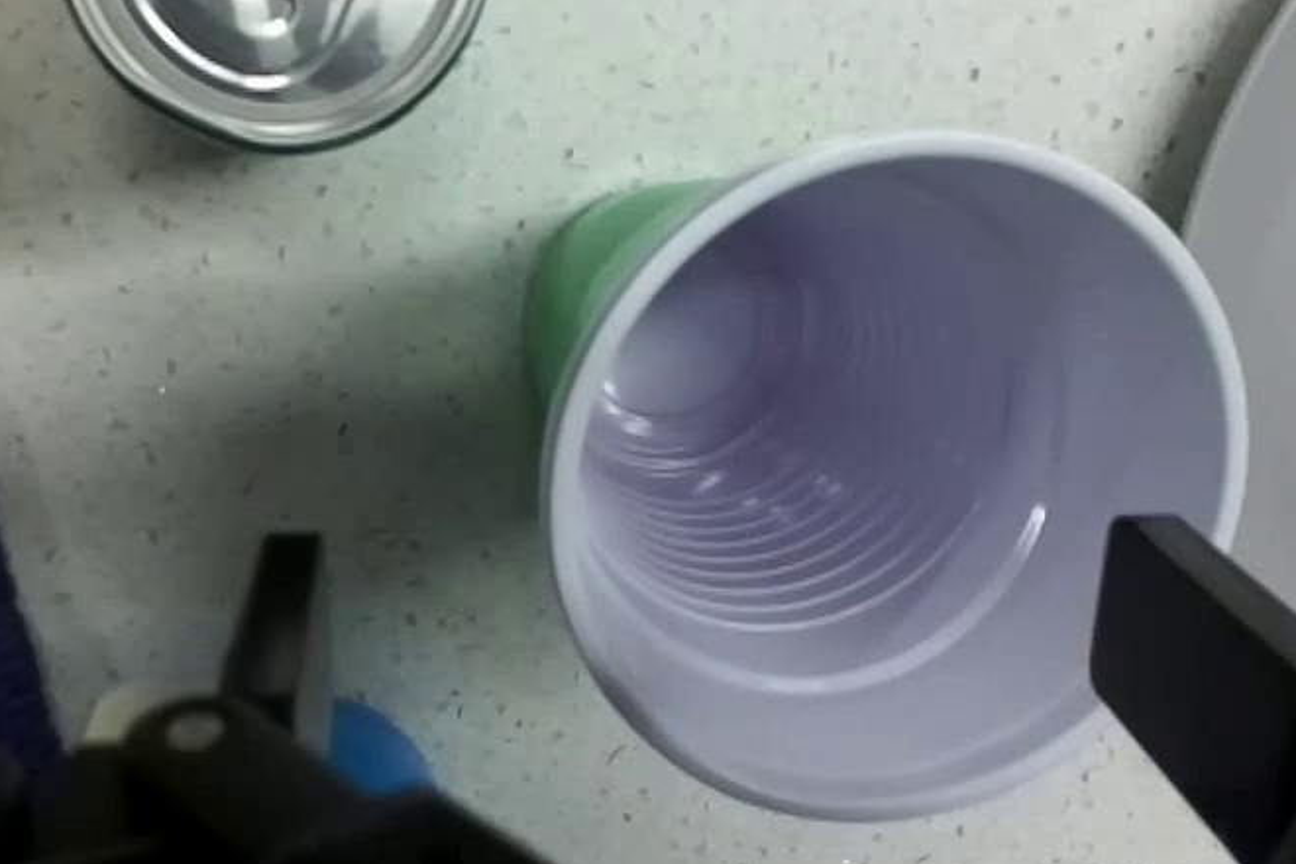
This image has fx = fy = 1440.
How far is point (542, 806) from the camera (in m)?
0.326
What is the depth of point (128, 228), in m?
0.282
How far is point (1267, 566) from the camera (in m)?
0.327
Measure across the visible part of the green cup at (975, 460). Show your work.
Physical size ≈ 9.2 cm
Opposite edges: (547, 534), (1244, 415)
Apparent size = √((1244 − 547)² + (534 − 415)²) = 707 px
